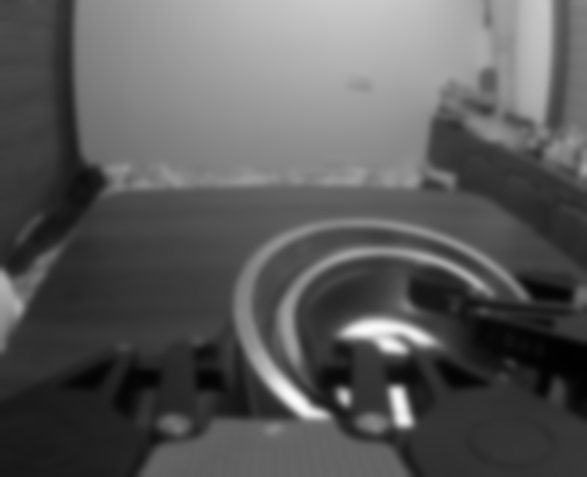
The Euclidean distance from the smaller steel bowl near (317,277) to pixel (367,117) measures 86.3 in.
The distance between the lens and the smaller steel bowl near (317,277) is 7.7 in.
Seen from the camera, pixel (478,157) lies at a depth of 69.4 in.
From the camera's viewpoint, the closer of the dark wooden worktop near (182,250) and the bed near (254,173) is the dark wooden worktop.
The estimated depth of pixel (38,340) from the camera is 7.6 in.
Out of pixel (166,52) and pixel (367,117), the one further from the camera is pixel (367,117).
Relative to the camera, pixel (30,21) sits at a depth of 23.0 in.
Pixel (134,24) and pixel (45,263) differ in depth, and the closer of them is pixel (45,263).
